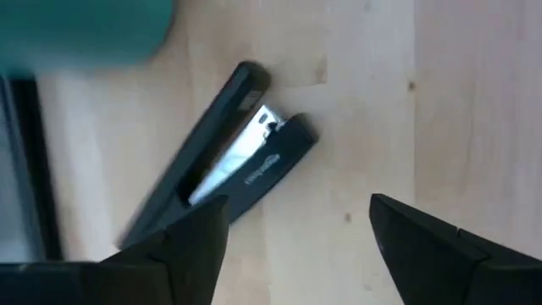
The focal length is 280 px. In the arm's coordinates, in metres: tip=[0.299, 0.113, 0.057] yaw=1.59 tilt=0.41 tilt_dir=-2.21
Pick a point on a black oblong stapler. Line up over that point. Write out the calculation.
Black oblong stapler: at (246, 145)
Where the gripper would land: (324, 175)
Offset right in the picture ≈ -0.041 m
Offset up in the picture ≈ 0.021 m
Picture right, in the arm's axes = (cos(yaw), sin(yaw)) = (cos(1.59), sin(1.59)) = (-0.019, 1.000)
Picture up, in the arm's axes = (-sin(yaw), cos(yaw)) = (-1.000, -0.019)
Move = offset right * picture right + offset up * picture up = -0.041 * (-0.019, 1.000) + 0.021 * (-1.000, -0.019) = (-0.020, -0.041) m
Goal = tip + move = (0.299, 0.113) + (-0.020, -0.041) = (0.279, 0.072) m
Distance to move = sqrt((-0.020)^2 + (-0.041)^2) = 0.046 m
Already lined up (within 0.02 m)? 0.046 >= 0.02, so no
